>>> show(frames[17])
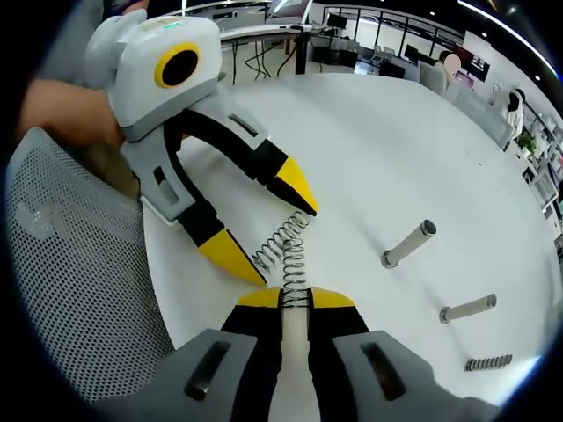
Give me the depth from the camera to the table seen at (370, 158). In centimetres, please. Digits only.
21.3
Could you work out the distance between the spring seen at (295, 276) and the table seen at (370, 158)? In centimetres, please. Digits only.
17.0
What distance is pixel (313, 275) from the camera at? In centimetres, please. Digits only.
13.1
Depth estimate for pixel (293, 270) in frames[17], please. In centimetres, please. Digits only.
13.3
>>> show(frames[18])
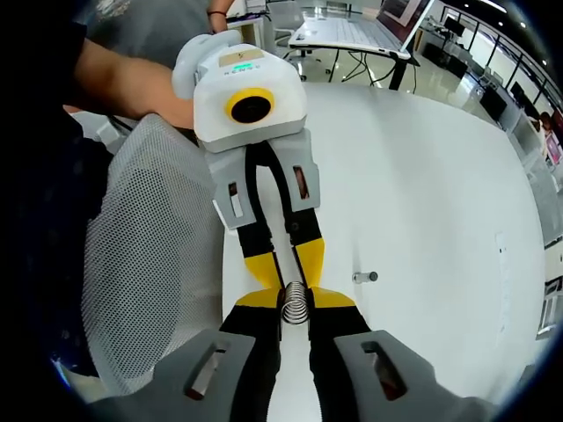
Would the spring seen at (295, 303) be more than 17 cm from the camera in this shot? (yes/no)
No
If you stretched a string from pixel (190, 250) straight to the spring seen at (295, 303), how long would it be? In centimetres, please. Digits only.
20.3
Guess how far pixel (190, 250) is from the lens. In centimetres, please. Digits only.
23.9
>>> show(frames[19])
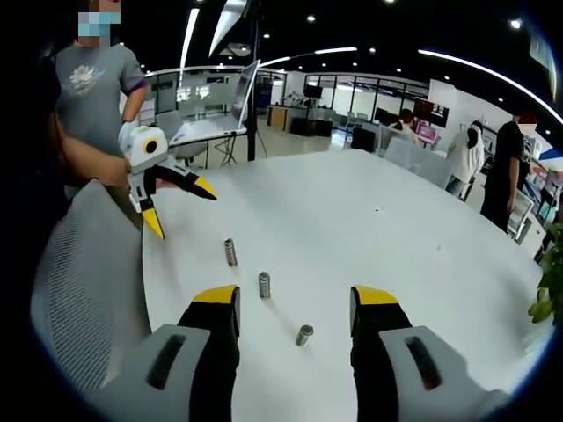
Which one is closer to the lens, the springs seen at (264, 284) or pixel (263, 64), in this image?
springs seen at (264, 284)
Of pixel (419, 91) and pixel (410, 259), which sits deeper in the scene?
pixel (419, 91)
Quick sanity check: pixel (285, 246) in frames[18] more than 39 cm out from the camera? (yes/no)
No
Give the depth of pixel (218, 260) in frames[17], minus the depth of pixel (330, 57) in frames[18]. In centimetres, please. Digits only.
-174.4
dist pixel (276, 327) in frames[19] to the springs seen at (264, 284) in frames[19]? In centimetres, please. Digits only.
6.5
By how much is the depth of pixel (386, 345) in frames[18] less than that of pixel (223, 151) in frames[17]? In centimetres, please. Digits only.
9.5
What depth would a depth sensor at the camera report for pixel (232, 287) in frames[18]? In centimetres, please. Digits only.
23.0
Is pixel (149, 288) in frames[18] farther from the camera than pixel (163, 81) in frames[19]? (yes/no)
No
